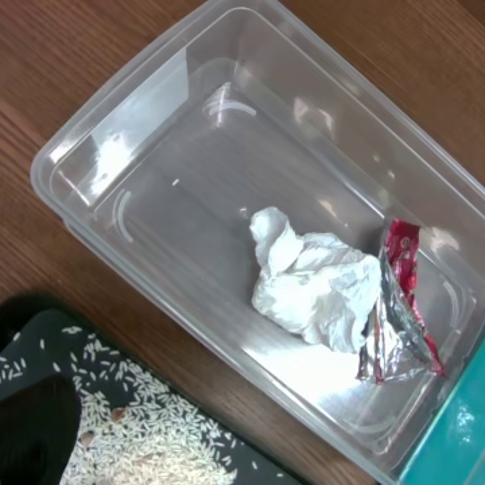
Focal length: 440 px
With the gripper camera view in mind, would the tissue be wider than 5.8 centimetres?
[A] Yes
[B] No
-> A
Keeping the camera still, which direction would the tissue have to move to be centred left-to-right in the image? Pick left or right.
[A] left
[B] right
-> A
